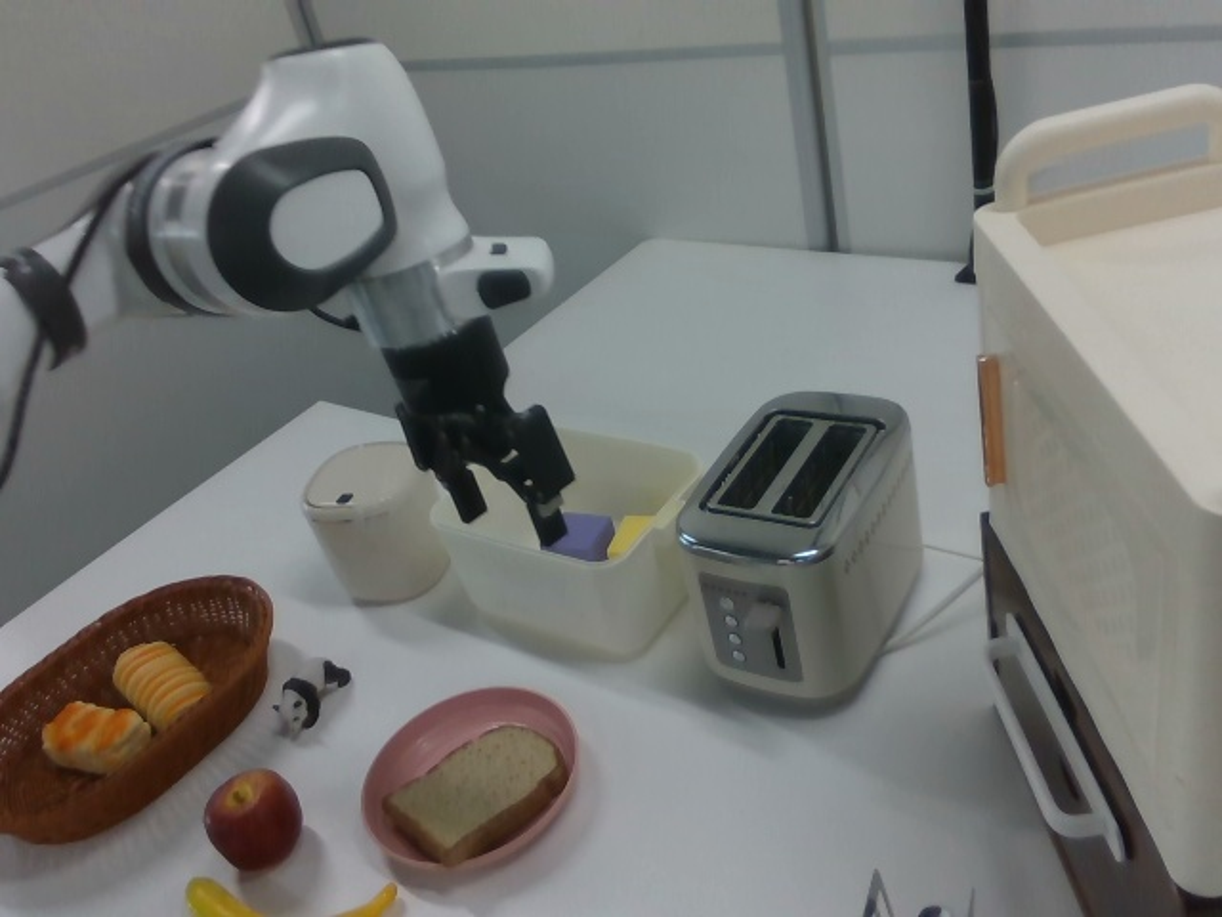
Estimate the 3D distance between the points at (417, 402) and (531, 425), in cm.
7.8
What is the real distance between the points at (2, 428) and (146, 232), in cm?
15.3
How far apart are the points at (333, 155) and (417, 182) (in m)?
0.063
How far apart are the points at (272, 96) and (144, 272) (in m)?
0.127
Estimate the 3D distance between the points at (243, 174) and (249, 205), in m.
0.018
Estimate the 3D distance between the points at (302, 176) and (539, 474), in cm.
23.8
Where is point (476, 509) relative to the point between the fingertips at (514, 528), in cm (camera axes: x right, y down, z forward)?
-3.1, -1.3, 2.9
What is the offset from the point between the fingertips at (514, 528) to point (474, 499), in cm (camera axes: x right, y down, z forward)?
-3.2, -2.0, 2.6
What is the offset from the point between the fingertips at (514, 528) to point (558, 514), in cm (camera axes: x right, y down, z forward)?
3.4, -1.2, -4.9
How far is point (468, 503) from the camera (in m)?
0.860
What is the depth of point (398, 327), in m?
0.719
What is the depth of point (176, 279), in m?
0.654
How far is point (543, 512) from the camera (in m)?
0.782
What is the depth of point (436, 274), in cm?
70.8
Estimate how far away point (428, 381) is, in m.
0.742
